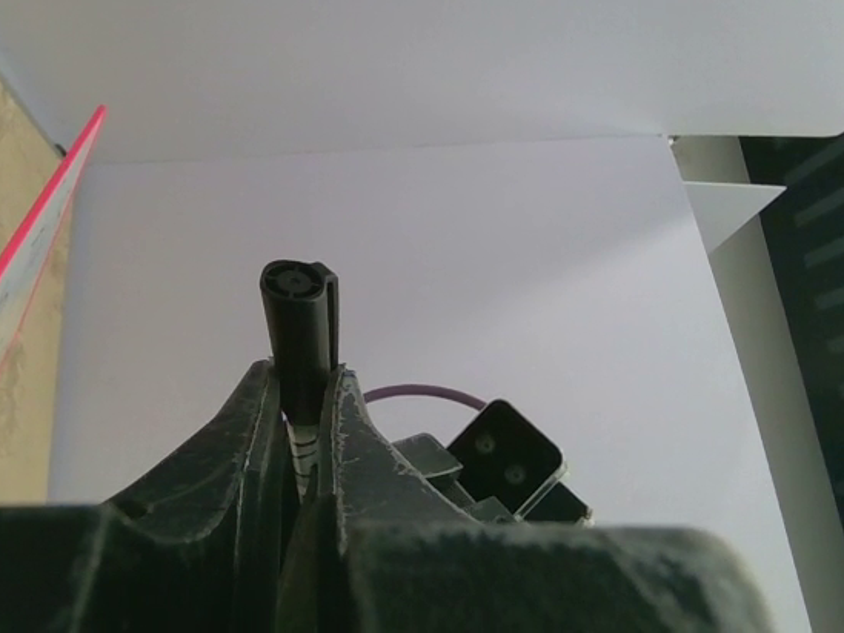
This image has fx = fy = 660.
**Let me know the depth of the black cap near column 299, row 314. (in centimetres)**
11.8 centimetres

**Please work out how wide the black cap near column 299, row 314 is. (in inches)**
0.5 inches

